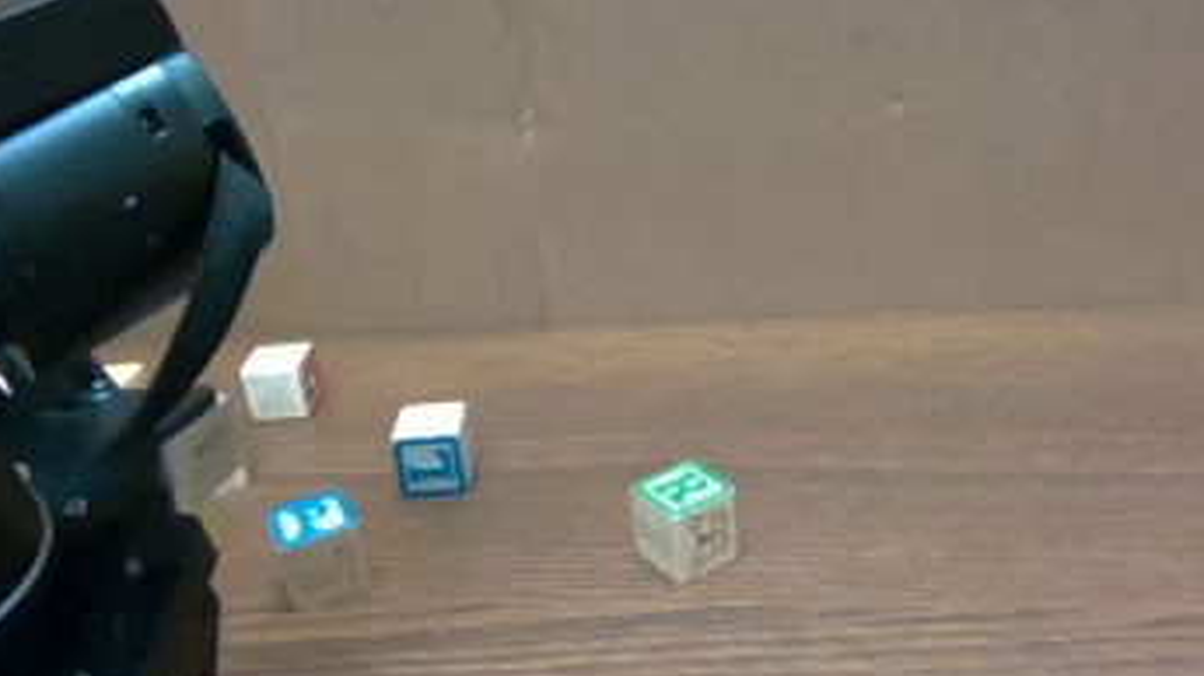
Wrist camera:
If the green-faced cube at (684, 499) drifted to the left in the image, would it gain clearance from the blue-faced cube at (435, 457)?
No

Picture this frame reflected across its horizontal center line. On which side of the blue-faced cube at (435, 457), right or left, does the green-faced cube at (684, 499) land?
Right

